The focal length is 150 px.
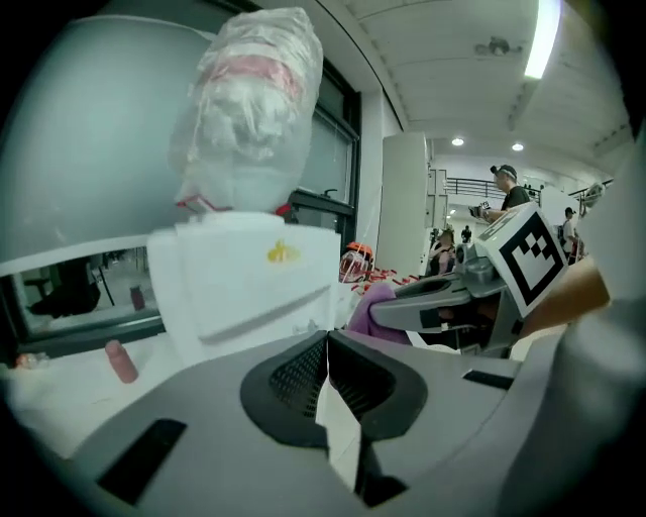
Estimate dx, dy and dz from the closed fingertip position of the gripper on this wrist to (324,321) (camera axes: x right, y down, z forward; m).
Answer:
(-0.007, 0.092, 0.220)

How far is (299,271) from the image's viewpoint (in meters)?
0.224

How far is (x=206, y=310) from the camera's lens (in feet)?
0.414

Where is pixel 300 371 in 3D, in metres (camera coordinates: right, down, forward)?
(-0.013, 0.063, 0.073)

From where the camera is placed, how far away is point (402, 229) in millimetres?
1325

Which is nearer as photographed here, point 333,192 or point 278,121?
point 278,121

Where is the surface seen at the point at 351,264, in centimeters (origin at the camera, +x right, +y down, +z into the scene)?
(24.1, 5.6, 131.5)

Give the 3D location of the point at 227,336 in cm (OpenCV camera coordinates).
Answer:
(-13.6, 11.1, 17.9)

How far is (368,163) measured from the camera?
1404 mm

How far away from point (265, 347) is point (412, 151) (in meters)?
1.719

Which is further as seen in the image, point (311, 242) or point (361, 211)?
point (361, 211)

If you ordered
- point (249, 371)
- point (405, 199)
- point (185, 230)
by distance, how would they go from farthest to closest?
point (405, 199) → point (185, 230) → point (249, 371)

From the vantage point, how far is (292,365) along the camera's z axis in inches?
2.67

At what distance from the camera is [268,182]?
0.706 feet

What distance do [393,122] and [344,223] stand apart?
5.246 feet

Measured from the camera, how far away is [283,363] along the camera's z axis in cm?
6.4

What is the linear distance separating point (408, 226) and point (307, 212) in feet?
3.265

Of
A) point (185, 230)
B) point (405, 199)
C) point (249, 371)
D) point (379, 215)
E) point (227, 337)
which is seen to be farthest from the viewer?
point (379, 215)

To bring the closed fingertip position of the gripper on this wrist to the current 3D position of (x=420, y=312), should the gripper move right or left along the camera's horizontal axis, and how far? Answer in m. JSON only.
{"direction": "right", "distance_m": 0.083}

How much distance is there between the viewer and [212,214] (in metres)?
0.188

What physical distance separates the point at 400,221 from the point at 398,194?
262 mm

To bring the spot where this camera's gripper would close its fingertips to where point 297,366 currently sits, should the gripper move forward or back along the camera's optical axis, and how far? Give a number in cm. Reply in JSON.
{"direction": "back", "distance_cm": 3.9}

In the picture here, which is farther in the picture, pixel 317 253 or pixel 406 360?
pixel 317 253

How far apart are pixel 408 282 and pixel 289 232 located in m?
1.122

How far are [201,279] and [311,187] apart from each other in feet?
3.699

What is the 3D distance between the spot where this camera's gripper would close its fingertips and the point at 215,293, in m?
0.121

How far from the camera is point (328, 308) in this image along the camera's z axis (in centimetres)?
32.8
